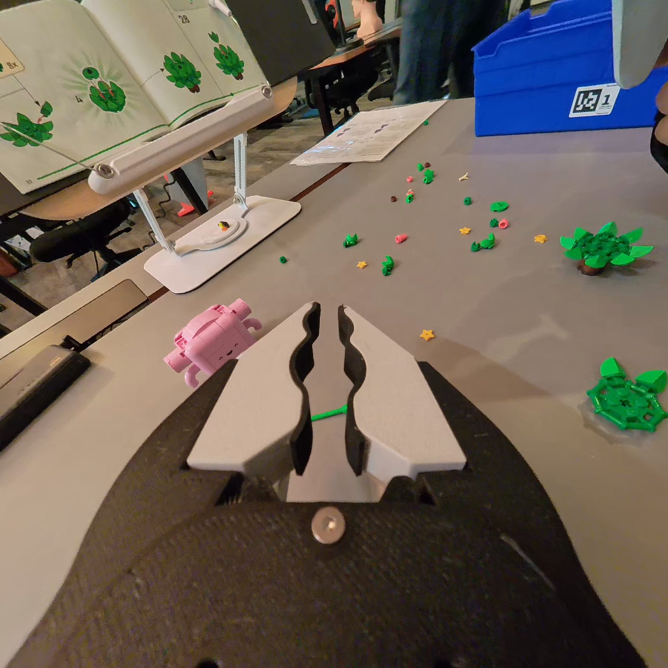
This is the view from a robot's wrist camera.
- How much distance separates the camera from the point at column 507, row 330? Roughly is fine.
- approximately 20 centimeters
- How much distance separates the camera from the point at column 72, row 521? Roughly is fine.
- approximately 19 centimeters
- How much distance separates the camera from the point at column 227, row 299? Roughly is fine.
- approximately 32 centimeters
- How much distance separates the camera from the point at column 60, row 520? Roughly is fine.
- approximately 20 centimeters
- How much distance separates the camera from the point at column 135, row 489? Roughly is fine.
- approximately 6 centimeters
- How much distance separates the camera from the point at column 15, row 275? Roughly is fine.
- approximately 284 centimeters
